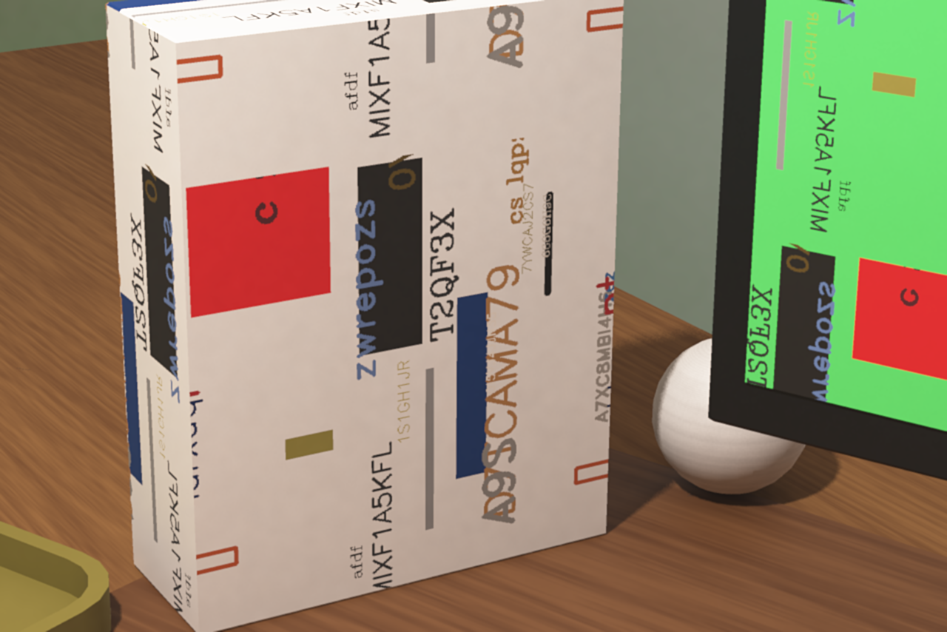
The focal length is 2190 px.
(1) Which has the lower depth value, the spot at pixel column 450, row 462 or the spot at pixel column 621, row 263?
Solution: The spot at pixel column 450, row 462.
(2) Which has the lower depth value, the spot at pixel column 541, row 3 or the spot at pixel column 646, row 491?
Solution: The spot at pixel column 541, row 3.
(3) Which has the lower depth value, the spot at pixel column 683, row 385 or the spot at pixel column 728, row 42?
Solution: The spot at pixel column 728, row 42.
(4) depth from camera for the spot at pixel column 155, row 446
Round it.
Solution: 69 centimeters.
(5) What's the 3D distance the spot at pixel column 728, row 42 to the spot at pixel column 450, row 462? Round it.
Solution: 28 centimeters.
